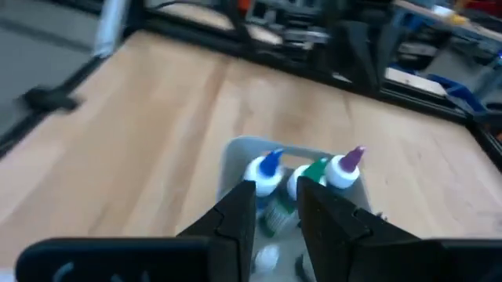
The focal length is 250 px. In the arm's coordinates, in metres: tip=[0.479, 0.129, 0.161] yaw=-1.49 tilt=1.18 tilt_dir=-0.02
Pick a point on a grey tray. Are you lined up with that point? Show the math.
Grey tray: pixel (246, 147)
Going straight down, the gripper lands: below the image
Offset right in the image ≈ 0.002 m
Offset up in the image ≈ 0.103 m
Image right, in the arm's axes = (cos(yaw), sin(yaw)) = (cos(-1.49), sin(-1.49)) = (0.081, -0.997)
Image up, in the arm's axes = (-sin(yaw), cos(yaw)) = (0.997, 0.081)
Move = offset right × image right + offset up × image up = 0.002 × (0.081, -0.997) + 0.103 × (0.997, 0.081) = (0.103, 0.006) m
New position = tip + move = (0.479, 0.129) + (0.103, 0.006) = (0.582, 0.135) m
Length of the move = √(0.103² + 0.006²) = 0.103 m
Lined up (within 0.02 m)? 0.103 ≥ 0.02, so no
